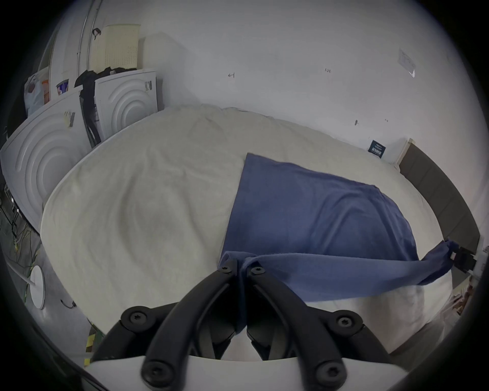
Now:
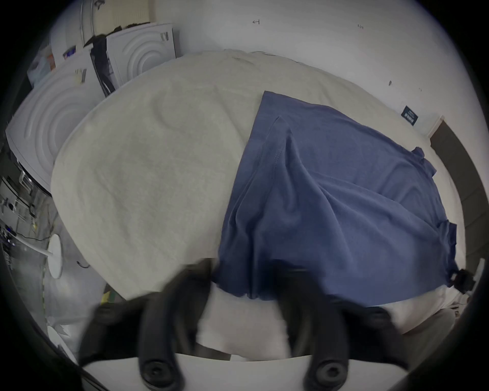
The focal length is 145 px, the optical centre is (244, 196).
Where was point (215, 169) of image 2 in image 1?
[183, 269]
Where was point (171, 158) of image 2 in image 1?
[151, 256]
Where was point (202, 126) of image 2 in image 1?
[172, 225]
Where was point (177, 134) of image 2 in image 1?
[153, 231]
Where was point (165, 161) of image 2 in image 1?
[147, 258]
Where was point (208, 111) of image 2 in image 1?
[177, 207]
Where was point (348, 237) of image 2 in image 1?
hidden
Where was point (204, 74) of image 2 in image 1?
[176, 148]
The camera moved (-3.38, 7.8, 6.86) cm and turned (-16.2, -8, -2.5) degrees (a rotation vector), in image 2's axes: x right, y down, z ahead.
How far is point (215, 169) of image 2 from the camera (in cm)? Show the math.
Same point in image 1: (183, 269)
Lens distortion: too large to triangulate
Estimated depth ≈ 15.7 cm
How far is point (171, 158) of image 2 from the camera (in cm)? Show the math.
Same point in image 1: (151, 256)
Lens distortion: too large to triangulate
Estimated depth ≈ 16.2 cm
